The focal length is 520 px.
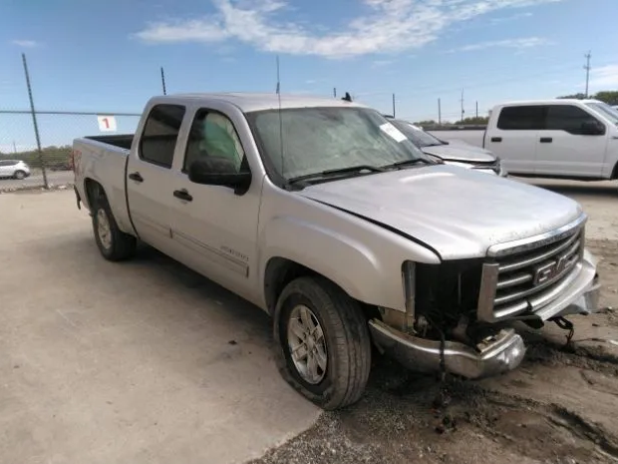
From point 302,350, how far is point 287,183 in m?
1.06

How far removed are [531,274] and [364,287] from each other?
0.92m

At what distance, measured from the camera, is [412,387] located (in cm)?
332

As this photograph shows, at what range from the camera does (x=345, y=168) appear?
362cm

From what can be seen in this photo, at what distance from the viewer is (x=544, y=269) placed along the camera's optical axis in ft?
9.39

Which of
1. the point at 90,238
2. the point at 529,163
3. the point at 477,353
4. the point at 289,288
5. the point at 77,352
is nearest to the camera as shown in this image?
the point at 477,353

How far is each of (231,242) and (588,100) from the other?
9618mm

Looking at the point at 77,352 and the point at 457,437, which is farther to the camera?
the point at 77,352

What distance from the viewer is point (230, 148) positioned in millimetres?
3768

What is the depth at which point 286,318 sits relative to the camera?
3.29 metres

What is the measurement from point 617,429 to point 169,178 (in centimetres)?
354

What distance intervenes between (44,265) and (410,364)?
4.94 m

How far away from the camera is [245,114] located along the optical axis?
3.74 metres

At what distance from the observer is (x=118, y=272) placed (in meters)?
5.73

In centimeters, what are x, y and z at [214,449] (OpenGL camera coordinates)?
(-50, -115, -277)

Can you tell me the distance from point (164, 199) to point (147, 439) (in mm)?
2141

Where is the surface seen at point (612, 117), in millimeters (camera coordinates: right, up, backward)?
(5953, 2248, -10220)

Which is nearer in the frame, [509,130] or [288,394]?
[288,394]

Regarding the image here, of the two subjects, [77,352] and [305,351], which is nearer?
[305,351]

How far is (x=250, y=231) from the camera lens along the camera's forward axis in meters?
3.47

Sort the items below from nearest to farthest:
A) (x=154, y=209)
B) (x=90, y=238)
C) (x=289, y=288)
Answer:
(x=289, y=288) < (x=154, y=209) < (x=90, y=238)

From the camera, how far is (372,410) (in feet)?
10.1

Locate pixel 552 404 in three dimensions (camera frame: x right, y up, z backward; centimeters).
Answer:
(142, -101, -305)
